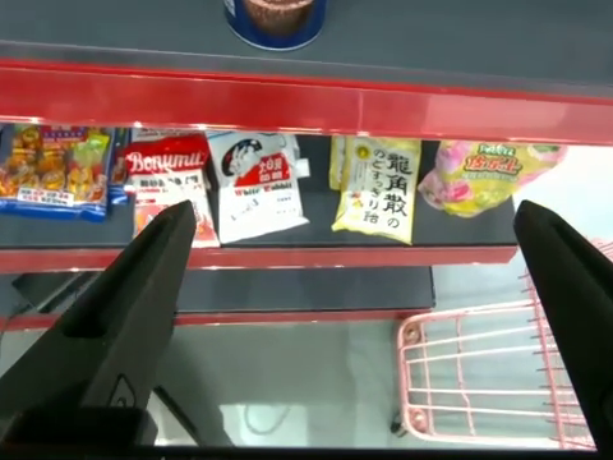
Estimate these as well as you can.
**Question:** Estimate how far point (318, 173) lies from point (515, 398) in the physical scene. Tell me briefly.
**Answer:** About 828 millimetres apart.

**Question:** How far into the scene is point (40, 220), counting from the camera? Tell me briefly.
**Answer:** Roughly 642 millimetres from the viewpoint.

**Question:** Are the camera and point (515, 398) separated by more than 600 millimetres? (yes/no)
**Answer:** yes

